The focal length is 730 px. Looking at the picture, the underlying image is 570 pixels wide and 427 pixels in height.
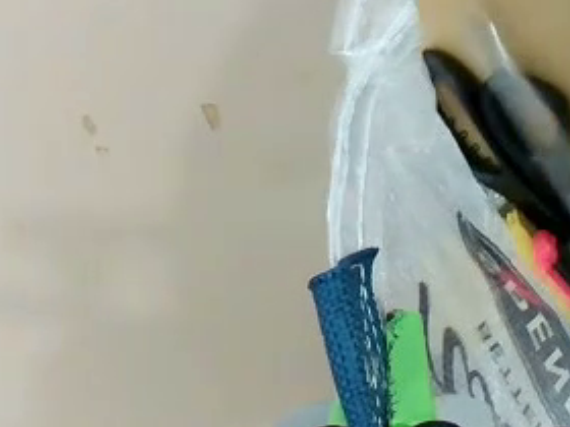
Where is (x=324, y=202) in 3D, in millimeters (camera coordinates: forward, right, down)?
(344, 18, -5)

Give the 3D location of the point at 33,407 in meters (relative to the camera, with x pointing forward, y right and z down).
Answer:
(0.337, -0.125, 0.093)

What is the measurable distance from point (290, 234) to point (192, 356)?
7.3 centimetres

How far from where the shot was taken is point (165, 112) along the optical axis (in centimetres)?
34.7

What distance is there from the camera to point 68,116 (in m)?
0.347

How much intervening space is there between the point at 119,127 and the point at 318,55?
0.102 meters

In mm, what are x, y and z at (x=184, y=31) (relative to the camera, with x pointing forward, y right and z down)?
(349, -51, -87)

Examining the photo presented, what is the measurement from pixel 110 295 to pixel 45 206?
0.174 ft

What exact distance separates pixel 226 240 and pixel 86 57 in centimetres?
11.3

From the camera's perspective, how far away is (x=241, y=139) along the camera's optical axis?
0.346 meters

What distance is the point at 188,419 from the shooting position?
337mm

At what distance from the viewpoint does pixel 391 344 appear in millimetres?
135

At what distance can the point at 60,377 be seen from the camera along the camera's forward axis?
0.338m

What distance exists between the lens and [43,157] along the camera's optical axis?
0.346 m

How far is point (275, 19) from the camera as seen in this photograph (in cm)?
35.0

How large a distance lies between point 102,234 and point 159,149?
4.8 cm

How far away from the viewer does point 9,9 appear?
35.1cm
